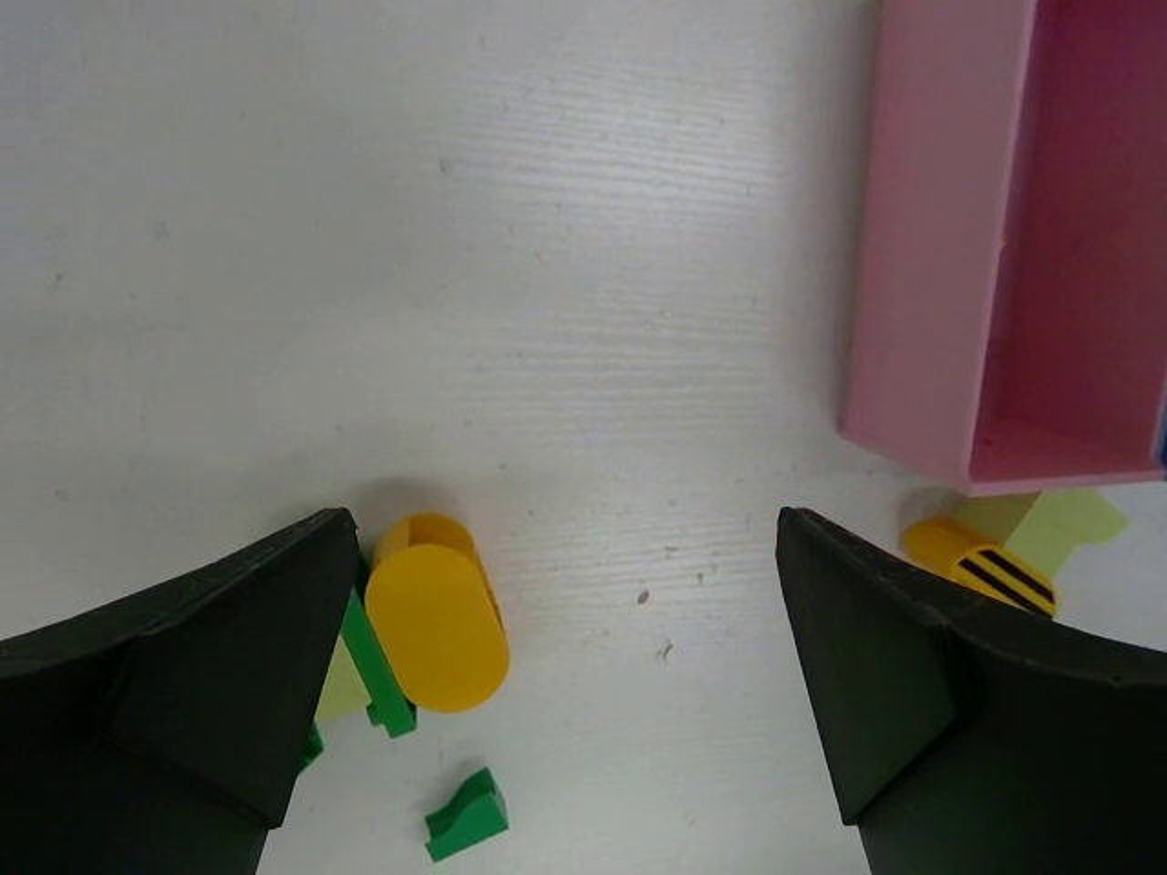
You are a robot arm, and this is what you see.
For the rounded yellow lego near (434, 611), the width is 1.6 in.
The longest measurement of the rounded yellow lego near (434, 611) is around 2.7 in.
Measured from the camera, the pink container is 8.9 in away.
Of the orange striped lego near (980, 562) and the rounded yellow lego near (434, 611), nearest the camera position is the rounded yellow lego.
